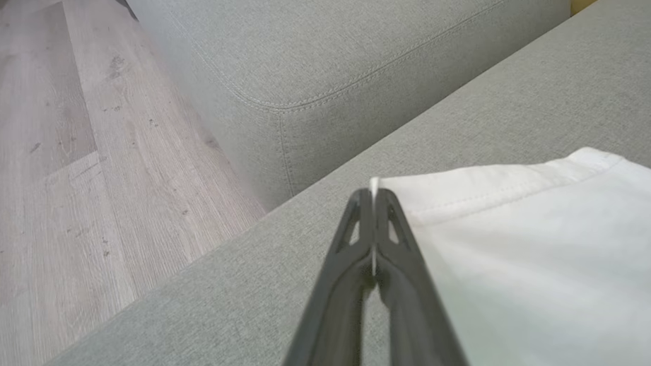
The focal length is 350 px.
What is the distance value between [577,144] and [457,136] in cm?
8.1

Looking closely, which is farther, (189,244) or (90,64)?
(90,64)

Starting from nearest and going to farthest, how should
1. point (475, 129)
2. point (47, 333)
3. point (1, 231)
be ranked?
point (475, 129) < point (47, 333) < point (1, 231)

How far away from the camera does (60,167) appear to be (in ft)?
2.969

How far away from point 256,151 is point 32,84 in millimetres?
1202

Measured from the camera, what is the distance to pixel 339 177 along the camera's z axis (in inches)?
10.48

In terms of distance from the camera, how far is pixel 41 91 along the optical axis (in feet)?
3.785

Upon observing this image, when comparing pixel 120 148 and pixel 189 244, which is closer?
pixel 189 244

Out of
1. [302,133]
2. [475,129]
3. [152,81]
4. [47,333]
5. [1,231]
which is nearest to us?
[475,129]

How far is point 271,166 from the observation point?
15.97 inches

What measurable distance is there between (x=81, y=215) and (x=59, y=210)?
6.7 centimetres

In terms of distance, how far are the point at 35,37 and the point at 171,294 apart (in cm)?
169.2

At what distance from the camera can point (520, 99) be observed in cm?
25.8

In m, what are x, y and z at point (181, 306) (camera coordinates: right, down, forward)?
(-0.087, 0.076, 0.225)

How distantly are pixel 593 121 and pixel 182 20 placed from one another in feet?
1.750

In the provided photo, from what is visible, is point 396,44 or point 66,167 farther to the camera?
point 66,167

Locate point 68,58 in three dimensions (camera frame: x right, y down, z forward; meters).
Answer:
(-0.880, -0.430, 1.258)

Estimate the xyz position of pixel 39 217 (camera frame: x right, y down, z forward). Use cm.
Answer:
(-62.3, 7.4, 81.8)

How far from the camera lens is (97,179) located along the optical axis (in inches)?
33.62

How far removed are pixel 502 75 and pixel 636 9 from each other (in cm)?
18.3

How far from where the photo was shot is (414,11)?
402 millimetres

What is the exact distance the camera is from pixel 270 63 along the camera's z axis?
1.285ft

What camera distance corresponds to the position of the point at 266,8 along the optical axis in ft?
1.467
